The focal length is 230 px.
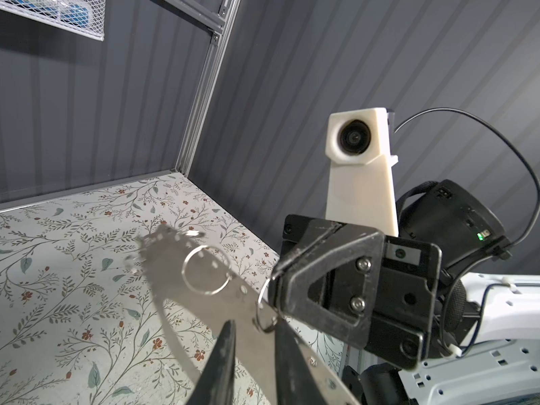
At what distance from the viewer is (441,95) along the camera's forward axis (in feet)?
1.68

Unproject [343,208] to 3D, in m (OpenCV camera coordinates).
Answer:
(0.056, 0.004, 0.179)

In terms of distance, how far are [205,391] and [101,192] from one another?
0.66 m

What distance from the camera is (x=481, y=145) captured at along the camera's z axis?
50.7 cm

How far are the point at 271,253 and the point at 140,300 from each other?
1.259 feet

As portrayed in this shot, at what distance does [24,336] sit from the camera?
300 mm

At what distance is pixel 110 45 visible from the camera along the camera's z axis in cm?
45.1

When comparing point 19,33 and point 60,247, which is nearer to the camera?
point 19,33

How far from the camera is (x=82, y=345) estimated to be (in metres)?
0.32

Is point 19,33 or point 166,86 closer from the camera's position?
point 19,33

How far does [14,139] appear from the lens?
40.2 centimetres

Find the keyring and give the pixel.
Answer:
[183, 271]

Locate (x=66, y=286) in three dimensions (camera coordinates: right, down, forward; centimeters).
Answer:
(-35.5, 13.6, 37.1)

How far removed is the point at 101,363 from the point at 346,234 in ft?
1.33

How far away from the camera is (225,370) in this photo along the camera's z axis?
2.65 inches

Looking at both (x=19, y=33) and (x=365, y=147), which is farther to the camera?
(x=19, y=33)

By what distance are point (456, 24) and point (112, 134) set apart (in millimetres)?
798

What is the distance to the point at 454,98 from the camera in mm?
505
